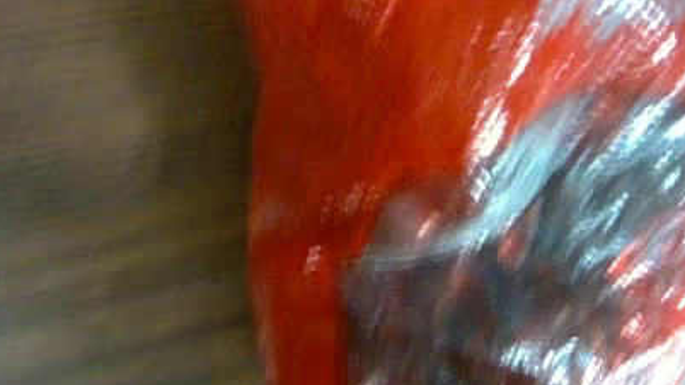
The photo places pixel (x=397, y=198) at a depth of 0.080 meters.
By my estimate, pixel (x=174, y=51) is 0.094 meters from the camera.
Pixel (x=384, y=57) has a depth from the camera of 0.077 meters.
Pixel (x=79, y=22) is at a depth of 0.089 meters.
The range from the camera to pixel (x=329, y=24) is 0.077 meters.
